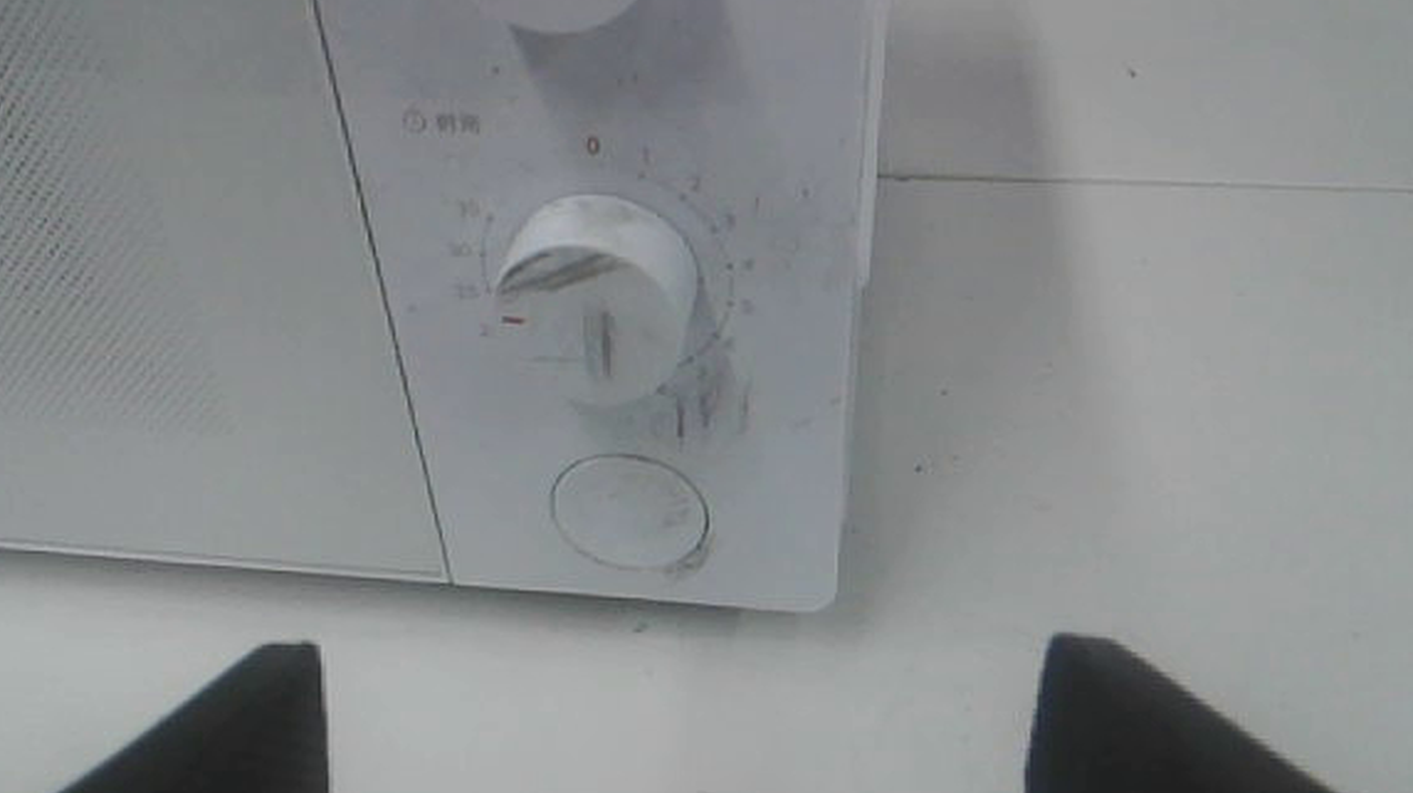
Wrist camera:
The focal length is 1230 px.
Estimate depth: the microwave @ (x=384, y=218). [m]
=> 0.24
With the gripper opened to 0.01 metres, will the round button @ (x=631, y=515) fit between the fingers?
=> No.
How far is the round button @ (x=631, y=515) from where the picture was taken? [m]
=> 0.28
